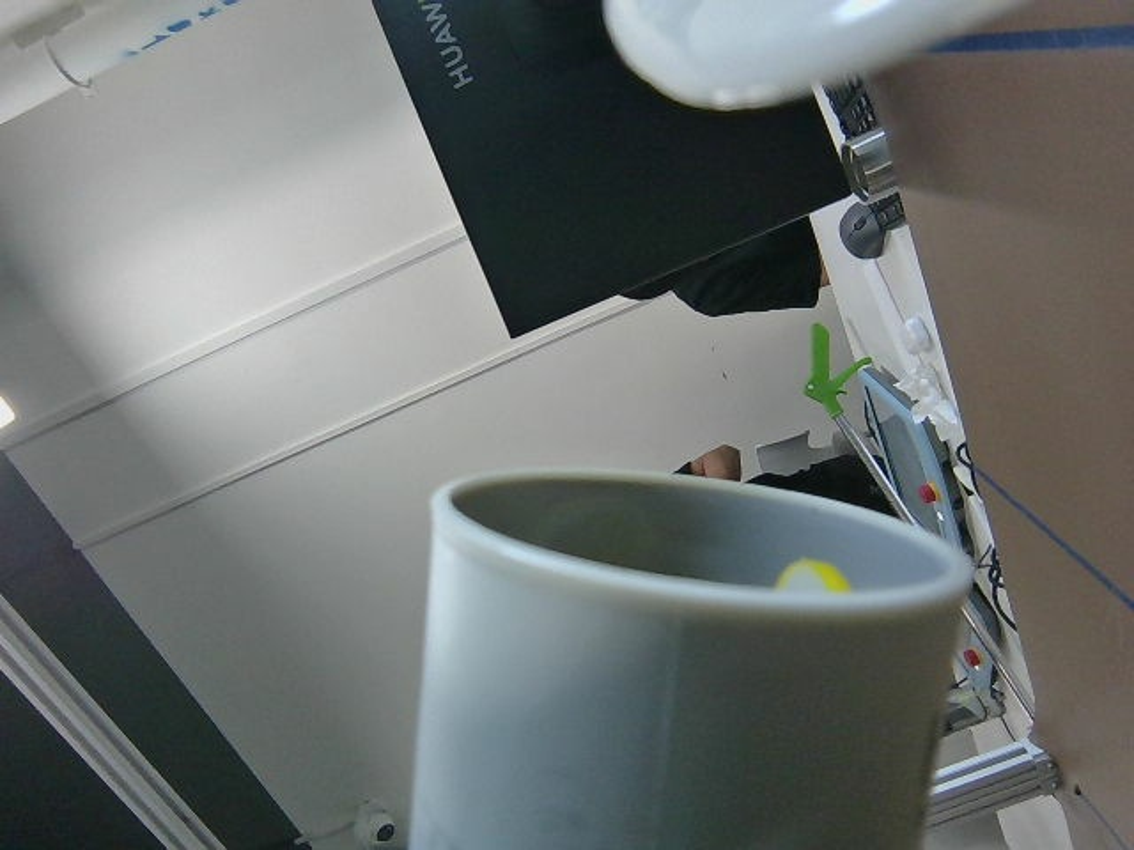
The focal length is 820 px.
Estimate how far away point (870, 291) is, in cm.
121.6
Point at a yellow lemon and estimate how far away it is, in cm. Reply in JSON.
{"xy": [812, 576], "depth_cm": 13.6}
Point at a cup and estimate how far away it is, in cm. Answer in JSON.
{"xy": [674, 709], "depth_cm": 10.2}
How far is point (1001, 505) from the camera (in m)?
0.76
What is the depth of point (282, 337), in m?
2.71
